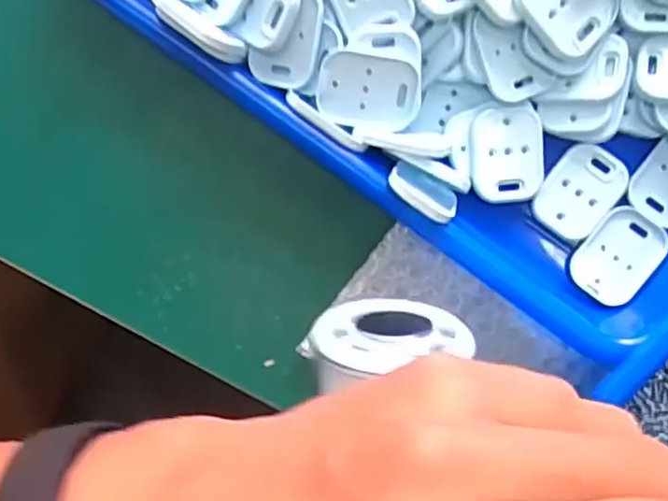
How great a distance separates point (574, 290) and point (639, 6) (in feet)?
0.387

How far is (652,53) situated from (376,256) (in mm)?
139

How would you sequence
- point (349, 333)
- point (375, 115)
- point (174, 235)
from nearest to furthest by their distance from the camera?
point (349, 333), point (375, 115), point (174, 235)

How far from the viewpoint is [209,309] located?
30.6 centimetres

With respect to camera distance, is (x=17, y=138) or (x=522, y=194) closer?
(x=522, y=194)

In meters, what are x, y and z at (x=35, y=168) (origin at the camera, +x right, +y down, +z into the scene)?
(-0.152, -0.042, 0.329)

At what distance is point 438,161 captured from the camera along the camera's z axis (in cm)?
26.2

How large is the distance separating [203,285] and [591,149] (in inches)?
7.19

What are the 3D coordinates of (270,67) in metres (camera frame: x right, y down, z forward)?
(-0.027, -0.076, 0.271)

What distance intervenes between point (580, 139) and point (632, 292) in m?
0.069

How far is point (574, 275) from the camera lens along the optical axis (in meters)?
0.283

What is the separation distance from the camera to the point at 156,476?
7.35 inches

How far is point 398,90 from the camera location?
26.1 centimetres

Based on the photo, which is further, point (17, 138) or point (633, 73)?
point (17, 138)

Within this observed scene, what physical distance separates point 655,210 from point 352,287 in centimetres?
13.3

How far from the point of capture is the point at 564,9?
255 mm

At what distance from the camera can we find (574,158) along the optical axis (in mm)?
279

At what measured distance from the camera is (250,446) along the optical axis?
0.185 meters

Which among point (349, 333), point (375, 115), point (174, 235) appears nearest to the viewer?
point (349, 333)

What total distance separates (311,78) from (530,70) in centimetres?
9.0

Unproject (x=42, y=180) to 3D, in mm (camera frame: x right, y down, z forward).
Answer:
(-148, -35, 329)

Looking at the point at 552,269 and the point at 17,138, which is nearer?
the point at 552,269

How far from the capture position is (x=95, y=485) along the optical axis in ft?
0.626
